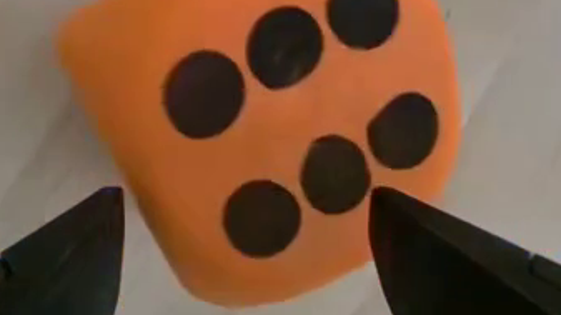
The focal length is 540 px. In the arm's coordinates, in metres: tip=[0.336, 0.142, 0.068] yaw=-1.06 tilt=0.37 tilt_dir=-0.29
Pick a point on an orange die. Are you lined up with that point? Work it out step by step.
Orange die: at (268, 167)
Going straight down, the gripper lands at: (251, 207)
Gap right in the picture ≈ 0.004 m
Gap up in the picture ≈ 0.008 m
Picture right, in the arm's axes = (cos(yaw), sin(yaw)) = (cos(-1.06), sin(-1.06)) = (0.489, -0.872)
Picture up, in the arm's axes = (-sin(yaw), cos(yaw)) = (0.872, 0.489)
Move = gap right × picture right + gap up × picture up = 0.004 × (0.489, -0.872) + 0.008 × (0.872, 0.489) = (0.009, 0.000) m
Target = tip + move = (0.336, 0.142) + (0.009, 0.000) = (0.345, 0.142) m
Distance to move = √(0.009² + 0.000²) = 0.009 m
Lined up (within 0.02 m)? 0.009 < 0.02, so yes
